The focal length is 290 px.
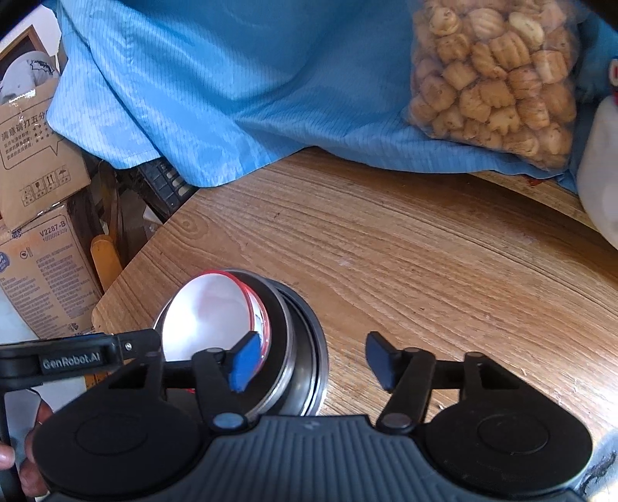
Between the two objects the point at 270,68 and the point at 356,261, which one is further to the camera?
the point at 270,68

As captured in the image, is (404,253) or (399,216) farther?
(399,216)

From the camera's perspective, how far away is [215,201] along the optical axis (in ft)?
1.262

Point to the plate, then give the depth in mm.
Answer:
(315, 340), 203 mm

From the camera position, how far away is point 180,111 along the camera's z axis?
31.8cm

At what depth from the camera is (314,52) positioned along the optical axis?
0.282 meters

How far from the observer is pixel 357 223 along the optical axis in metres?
0.298

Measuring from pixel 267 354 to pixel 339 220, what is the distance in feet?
0.585

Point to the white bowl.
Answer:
(209,313)

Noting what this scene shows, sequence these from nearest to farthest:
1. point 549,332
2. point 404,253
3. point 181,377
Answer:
point 181,377, point 549,332, point 404,253

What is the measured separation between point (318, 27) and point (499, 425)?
36.8cm

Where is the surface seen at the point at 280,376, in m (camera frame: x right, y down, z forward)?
(-0.021, 0.067, 0.172)

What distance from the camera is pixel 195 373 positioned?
3.05 inches

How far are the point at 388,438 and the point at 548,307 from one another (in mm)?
241

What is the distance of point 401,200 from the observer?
0.300 m

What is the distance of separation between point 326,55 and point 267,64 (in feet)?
0.253

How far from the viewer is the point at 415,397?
66mm

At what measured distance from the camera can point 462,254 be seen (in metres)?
0.246

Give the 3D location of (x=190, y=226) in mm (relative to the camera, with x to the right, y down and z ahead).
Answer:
(-170, -59, 368)
